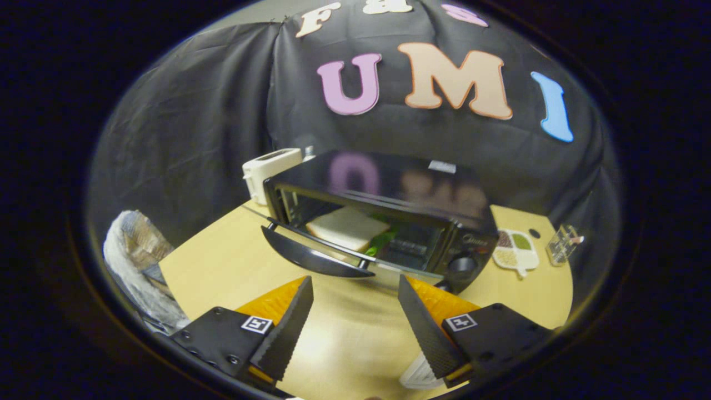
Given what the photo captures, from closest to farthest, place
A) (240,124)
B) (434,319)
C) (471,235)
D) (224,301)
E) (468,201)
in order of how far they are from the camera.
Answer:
1. (434,319)
2. (471,235)
3. (468,201)
4. (224,301)
5. (240,124)

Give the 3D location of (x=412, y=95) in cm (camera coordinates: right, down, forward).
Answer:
(17.6, -42.3, 47.6)

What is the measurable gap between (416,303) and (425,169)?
253mm

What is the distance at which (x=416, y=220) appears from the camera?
0.18 meters

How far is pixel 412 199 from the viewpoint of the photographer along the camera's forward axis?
20.3 cm

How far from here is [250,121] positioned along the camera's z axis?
0.64 metres

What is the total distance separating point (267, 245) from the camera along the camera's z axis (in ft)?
1.26

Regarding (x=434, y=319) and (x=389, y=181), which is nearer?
(x=434, y=319)

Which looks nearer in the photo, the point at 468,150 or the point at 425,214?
the point at 425,214

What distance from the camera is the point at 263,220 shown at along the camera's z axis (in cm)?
46.8

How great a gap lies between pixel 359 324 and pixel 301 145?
0.84 m

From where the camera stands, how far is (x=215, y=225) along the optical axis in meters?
0.45

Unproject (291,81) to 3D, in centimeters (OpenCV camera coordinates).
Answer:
(-31.4, -66.0, 59.7)

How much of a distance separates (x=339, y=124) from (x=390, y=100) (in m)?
0.25

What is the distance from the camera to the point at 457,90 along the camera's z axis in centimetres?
38.9

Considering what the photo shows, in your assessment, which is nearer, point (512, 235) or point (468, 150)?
point (512, 235)

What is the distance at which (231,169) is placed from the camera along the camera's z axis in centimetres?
66.3

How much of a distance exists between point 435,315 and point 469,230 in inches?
4.21

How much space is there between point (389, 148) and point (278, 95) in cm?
60.0

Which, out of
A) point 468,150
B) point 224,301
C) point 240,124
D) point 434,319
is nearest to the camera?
point 434,319

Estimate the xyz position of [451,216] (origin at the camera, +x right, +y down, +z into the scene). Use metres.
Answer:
(0.093, 0.011, 0.170)

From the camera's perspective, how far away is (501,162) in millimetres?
454

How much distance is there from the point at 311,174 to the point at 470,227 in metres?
0.23
